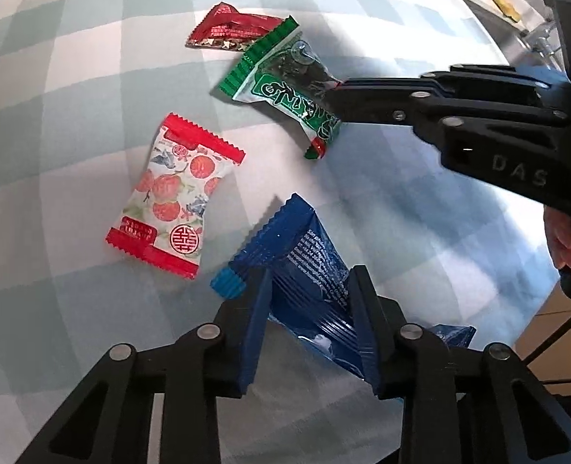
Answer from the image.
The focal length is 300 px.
How much more remote from the camera is pixel (x=489, y=222) than pixel (x=273, y=163) in mm?
Answer:
47 mm.
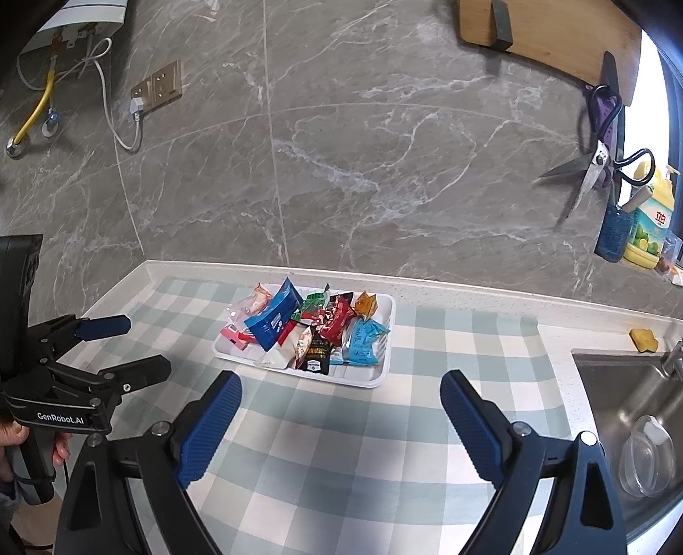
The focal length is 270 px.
How much more remote from the camera is pixel (x=339, y=144) than pixel (x=259, y=478) in mm?
Answer:
144 mm.
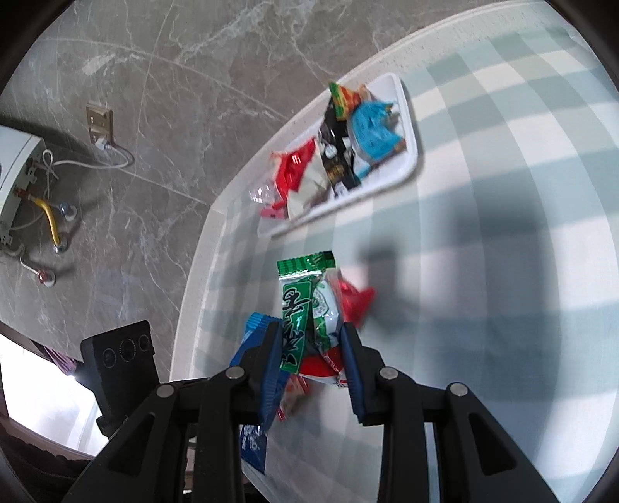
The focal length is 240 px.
How much more remote from the camera is pixel (x=481, y=296) than pixel (x=487, y=378) in mm?
Answer:
23 mm.
